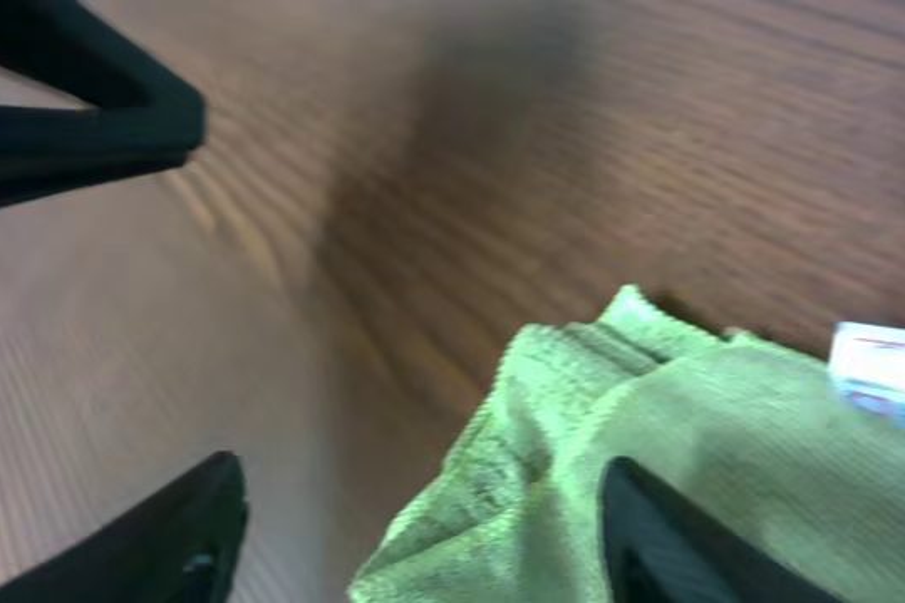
Sideways, where's the cloth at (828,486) compared to the fingertips (cm)? Round it. Use a full sentence. Compared with the fingertips, the cloth sits off to the side by 8 cm to the right.
